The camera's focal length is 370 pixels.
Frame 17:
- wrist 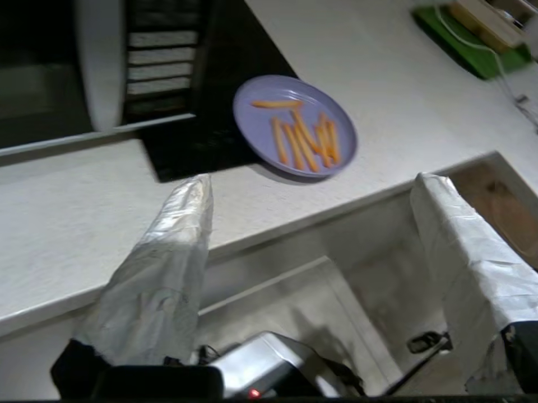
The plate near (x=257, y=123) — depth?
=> 0.520 metres
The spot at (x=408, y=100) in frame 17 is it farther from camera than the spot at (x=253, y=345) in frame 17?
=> No
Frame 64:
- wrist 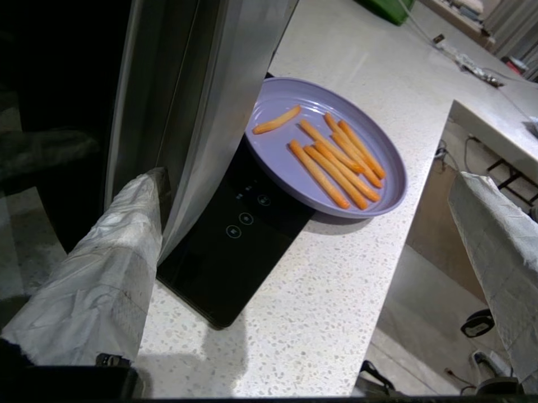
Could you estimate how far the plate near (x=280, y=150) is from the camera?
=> 0.356 metres
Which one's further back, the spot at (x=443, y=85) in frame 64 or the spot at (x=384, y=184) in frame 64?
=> The spot at (x=443, y=85) in frame 64
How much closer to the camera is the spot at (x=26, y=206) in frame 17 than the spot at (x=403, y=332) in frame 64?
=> 0.915 metres
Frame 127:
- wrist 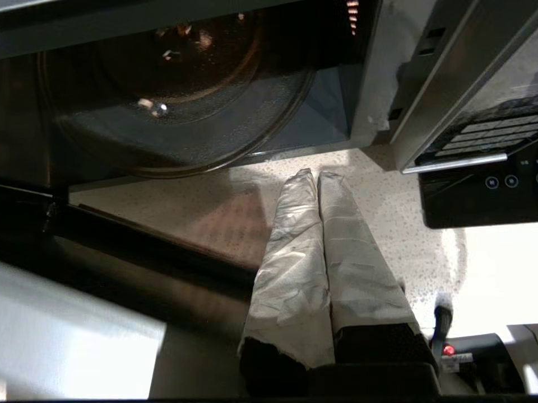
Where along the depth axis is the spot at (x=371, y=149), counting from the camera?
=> 0.384 metres
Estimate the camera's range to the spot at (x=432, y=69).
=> 0.215 metres
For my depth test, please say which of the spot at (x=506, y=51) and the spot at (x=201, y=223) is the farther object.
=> The spot at (x=201, y=223)
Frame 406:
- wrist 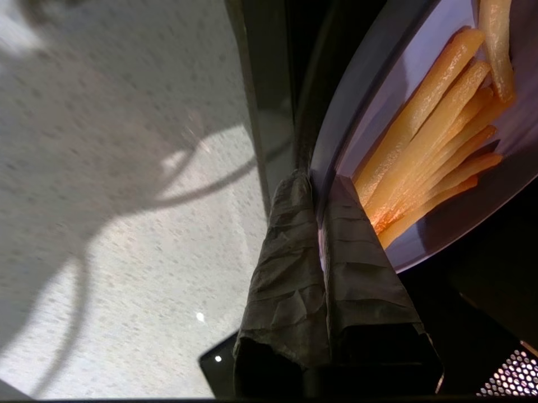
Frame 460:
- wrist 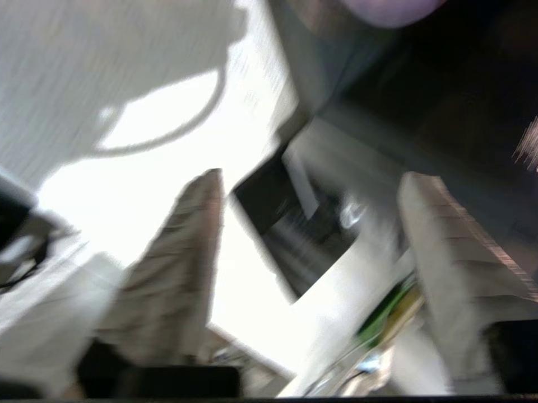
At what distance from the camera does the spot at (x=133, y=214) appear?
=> 0.271 metres
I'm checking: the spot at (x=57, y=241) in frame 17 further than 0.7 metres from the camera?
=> No
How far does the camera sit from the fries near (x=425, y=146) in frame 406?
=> 0.157 metres
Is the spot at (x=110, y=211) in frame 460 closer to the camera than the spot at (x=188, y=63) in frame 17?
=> Yes
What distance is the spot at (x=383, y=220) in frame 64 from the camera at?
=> 0.376 metres
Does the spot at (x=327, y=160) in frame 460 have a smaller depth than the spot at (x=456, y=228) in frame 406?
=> No
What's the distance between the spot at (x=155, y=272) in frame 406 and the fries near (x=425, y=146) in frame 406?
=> 0.176 metres
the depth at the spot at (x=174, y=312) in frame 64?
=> 0.229 metres
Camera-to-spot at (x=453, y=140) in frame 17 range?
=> 0.676 metres
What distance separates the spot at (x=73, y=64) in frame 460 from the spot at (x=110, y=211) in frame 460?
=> 0.103 metres
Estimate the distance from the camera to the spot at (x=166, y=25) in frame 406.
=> 0.148 metres
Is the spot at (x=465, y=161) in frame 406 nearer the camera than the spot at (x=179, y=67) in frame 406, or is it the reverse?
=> The spot at (x=179, y=67) in frame 406
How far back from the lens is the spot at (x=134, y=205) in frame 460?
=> 0.266 metres
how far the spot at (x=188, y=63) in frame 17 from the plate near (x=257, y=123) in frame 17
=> 0.139 metres
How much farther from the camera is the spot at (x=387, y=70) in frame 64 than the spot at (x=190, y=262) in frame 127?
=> 0.226 metres
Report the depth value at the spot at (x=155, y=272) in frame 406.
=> 0.236 metres
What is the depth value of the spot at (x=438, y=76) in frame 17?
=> 0.784 metres
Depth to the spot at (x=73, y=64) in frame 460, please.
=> 0.189 metres
